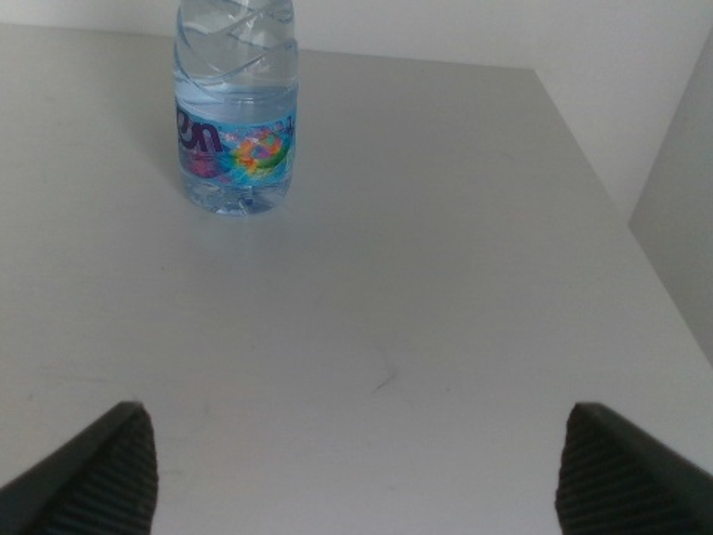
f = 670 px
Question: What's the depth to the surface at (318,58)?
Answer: Roughly 58.5 centimeters.

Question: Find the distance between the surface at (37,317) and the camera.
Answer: Roughly 29.5 centimeters.

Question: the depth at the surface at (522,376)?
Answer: Roughly 30.6 centimeters.

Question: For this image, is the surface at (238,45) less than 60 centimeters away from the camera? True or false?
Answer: True.

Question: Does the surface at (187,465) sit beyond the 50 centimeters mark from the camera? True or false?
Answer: False.

